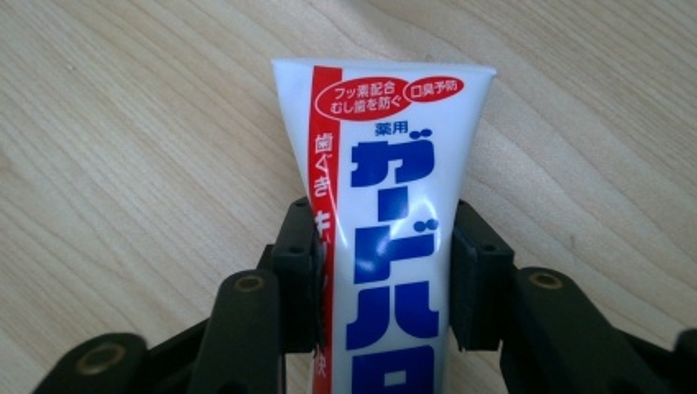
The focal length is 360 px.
Euclidean distance the spot at pixel (559, 82) to the white toothpaste tube at (387, 164) (mm):
81
distance camera to the white toothpaste tube at (387, 164) (mm):
76
depth of the spot at pixel (441, 306) (mm):
77
front-most of the spot at pixel (648, 266), the spot at pixel (420, 107):
spot at pixel (420, 107)
